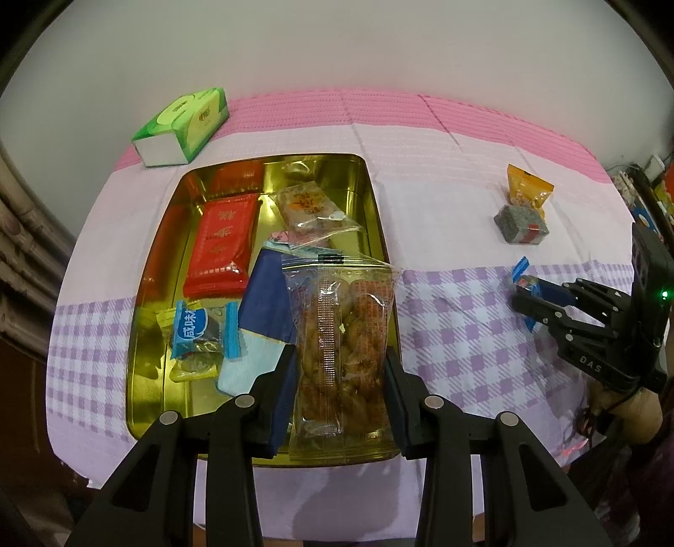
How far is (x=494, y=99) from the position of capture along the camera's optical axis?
0.384 m

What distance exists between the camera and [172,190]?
0.854ft

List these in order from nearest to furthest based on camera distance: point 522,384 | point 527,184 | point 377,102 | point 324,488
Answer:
point 324,488 → point 522,384 → point 527,184 → point 377,102

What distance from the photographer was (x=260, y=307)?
0.554ft

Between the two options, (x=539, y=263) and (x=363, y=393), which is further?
(x=539, y=263)

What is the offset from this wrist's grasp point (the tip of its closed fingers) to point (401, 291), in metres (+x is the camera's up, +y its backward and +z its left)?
(0.030, -0.078, -0.052)

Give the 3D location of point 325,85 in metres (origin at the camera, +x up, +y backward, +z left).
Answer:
(0.372, -0.377, 0.024)

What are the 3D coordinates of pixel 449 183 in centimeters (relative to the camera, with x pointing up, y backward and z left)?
(12.2, -27.4, -13.3)

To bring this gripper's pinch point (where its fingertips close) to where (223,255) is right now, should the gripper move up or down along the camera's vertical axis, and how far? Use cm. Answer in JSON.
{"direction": "up", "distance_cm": 6.0}

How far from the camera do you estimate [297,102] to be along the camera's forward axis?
1.174 feet

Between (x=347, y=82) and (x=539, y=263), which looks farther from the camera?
(x=347, y=82)

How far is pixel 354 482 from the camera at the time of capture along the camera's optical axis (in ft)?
0.468

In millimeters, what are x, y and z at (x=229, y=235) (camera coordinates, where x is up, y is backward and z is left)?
(45, -214, 97)

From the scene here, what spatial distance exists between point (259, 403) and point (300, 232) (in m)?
0.134

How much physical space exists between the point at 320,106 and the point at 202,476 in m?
0.495

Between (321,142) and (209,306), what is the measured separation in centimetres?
24.4

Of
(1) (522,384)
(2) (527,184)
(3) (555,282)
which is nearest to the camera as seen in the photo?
(1) (522,384)

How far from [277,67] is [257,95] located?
69 millimetres

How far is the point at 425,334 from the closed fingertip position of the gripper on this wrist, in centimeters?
9.3

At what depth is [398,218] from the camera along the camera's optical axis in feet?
0.799

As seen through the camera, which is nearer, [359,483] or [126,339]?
[359,483]

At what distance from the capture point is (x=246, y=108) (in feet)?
1.150

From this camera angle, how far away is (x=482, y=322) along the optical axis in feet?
0.652

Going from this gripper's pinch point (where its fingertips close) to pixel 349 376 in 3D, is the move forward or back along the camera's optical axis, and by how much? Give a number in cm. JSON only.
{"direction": "back", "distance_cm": 2.6}

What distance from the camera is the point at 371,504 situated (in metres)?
0.134

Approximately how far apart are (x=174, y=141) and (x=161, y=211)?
100 millimetres

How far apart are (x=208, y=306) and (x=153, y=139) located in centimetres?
25.9
